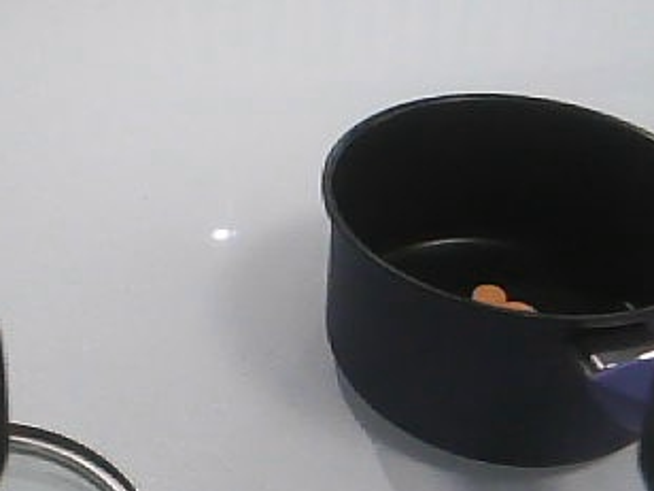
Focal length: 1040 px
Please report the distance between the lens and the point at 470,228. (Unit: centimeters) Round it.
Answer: 54 cm
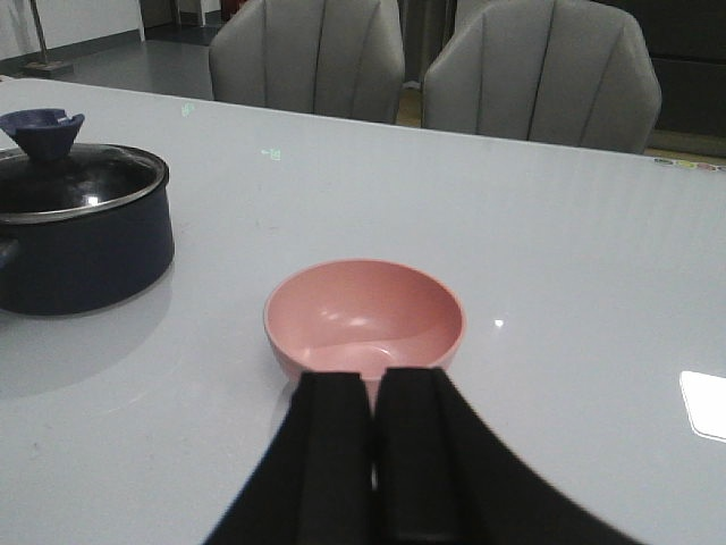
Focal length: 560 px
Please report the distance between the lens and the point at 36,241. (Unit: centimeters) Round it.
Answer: 41 cm
